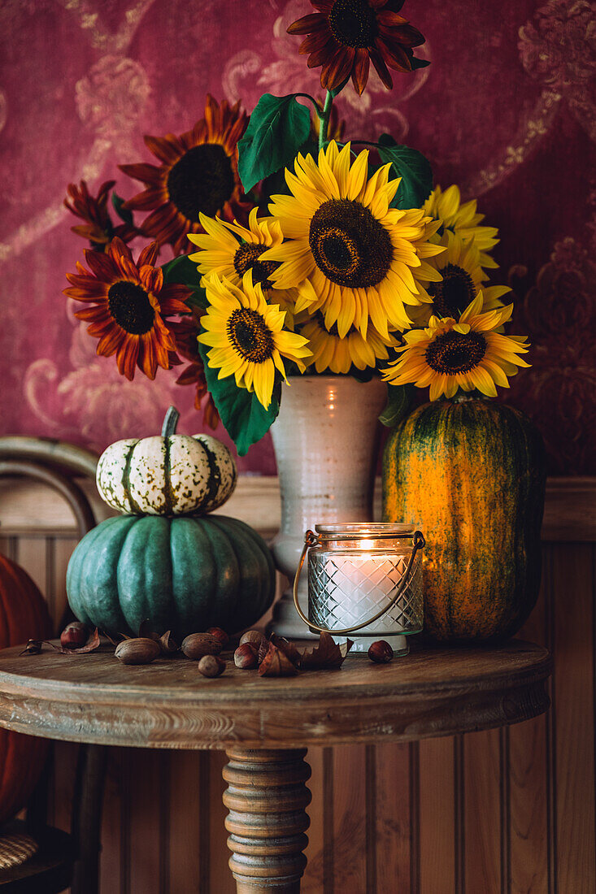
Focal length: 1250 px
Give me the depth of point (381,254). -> ~103.5 cm
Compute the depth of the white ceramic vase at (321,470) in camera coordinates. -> ~112.4 cm
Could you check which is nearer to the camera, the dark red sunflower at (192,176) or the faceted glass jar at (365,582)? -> The faceted glass jar
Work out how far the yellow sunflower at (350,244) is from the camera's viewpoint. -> ~103.4 cm
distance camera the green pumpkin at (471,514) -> ~103.7 cm
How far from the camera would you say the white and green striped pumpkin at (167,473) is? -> ~109.1 cm
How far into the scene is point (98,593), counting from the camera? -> ~105.6 cm
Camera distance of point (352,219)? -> ~103.4 cm
